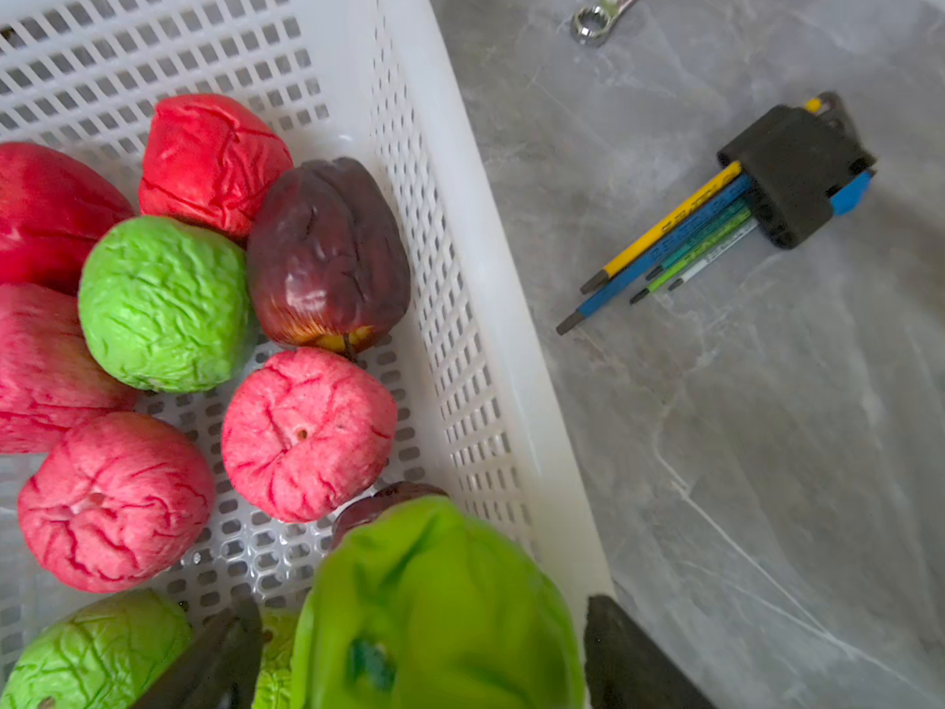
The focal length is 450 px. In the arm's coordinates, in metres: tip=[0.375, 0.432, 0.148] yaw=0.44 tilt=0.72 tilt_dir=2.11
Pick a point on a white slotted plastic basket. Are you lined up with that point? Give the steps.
White slotted plastic basket: at (474, 274)
Where the gripper would land if lowered vertically: (420, 621)
Gap right in the picture ≈ 0.014 m
Gap up in the picture ≈ 0.084 m
Picture right, in the arm's axes = (cos(yaw), sin(yaw)) = (cos(0.44), sin(0.44)) = (0.905, 0.426)
Picture up, in the arm's axes = (-sin(yaw), cos(yaw)) = (-0.426, 0.905)
Move = gap right * picture right + gap up * picture up = 0.014 * (0.905, 0.426) + 0.084 * (-0.426, 0.905) = (-0.023, 0.082) m
Target = tip + move = (0.375, 0.432) + (-0.023, 0.082) = (0.352, 0.514) m
Length of the move = sqrt((-0.023)^2 + 0.082^2) = 0.085 m
Lined up (within 0.02 m)? 0.085 >= 0.02, so no
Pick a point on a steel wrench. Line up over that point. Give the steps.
Steel wrench: at (607, 7)
Where the gripper would land if lowered vertically: (420, 621)
Gap right in the picture ≈ 0.099 m
Gap up in the picture ≈ 0.284 m
Picture right, in the arm's axes = (cos(yaw), sin(yaw)) = (cos(0.44), sin(0.44)) = (0.905, 0.426)
Picture up, in the arm's axes = (-sin(yaw), cos(yaw)) = (-0.426, 0.905)
Move = gap right * picture right + gap up * picture up = 0.099 * (0.905, 0.426) + 0.284 * (-0.426, 0.905) = (-0.031, 0.299) m
Target = tip + move = (0.375, 0.432) + (-0.031, 0.299) = (0.344, 0.731) m
Length of the move = sqrt((-0.031)^2 + 0.299^2) = 0.301 m
Already lined up (within 0.02 m)? 0.301 >= 0.02, so no
